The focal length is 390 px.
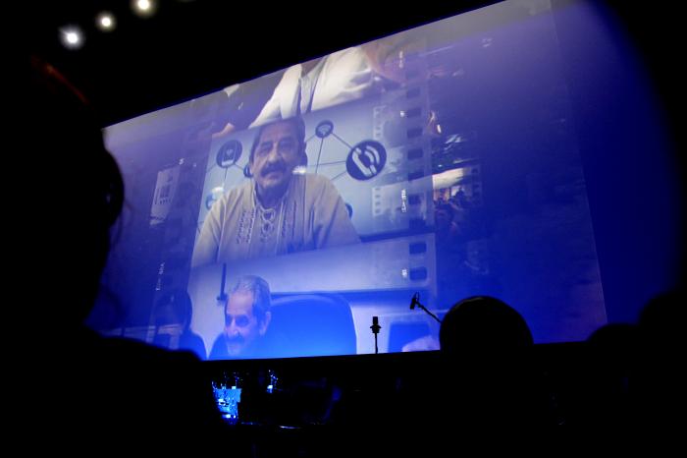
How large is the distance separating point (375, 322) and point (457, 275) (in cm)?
67

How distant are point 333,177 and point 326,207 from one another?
11.1 inches

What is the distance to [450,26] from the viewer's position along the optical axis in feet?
11.3

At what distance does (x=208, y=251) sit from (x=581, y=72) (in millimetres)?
3449

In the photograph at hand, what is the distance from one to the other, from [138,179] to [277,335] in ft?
8.82

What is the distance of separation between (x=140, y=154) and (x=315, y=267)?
9.49 feet

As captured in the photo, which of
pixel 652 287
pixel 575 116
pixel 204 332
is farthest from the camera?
pixel 204 332

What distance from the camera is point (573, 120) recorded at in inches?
110

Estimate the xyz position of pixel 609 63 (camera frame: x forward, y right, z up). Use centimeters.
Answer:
(285, 194, 121)

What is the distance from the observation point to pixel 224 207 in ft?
12.6

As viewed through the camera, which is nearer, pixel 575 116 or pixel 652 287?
pixel 652 287

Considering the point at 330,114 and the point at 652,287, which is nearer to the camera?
the point at 652,287

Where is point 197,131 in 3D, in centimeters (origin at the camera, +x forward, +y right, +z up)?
(441, -164, 110)

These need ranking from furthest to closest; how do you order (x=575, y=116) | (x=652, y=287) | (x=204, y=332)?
(x=204, y=332) → (x=575, y=116) → (x=652, y=287)

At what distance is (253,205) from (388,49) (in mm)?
1921

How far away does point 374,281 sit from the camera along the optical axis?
2947 mm

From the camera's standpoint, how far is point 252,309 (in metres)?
3.32

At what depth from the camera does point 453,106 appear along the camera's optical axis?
3.19 metres

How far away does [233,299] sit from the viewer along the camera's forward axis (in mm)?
3428

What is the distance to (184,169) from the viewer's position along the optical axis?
4.27 meters

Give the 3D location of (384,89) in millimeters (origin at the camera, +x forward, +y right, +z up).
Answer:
(3471, 362, 1233)

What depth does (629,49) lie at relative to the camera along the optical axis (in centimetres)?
285
